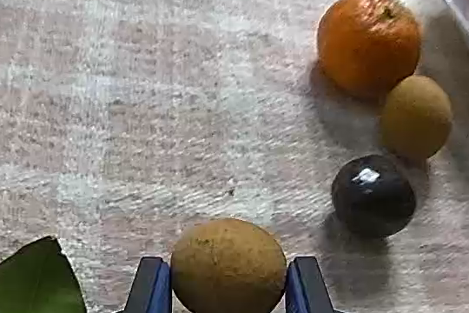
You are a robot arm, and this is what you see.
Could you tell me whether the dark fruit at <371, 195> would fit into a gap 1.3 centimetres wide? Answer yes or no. no
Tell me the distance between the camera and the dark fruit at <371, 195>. Maybe 14.7 centimetres.
